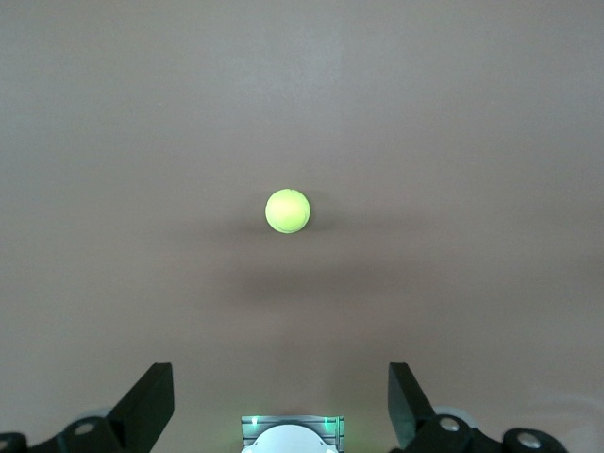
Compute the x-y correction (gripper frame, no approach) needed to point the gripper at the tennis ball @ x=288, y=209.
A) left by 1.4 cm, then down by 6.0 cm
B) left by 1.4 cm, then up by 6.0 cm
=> B) left by 1.4 cm, then up by 6.0 cm
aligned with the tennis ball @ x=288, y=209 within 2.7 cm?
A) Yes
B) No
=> B) No
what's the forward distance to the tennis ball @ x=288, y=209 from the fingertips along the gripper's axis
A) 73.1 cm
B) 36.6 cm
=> B) 36.6 cm
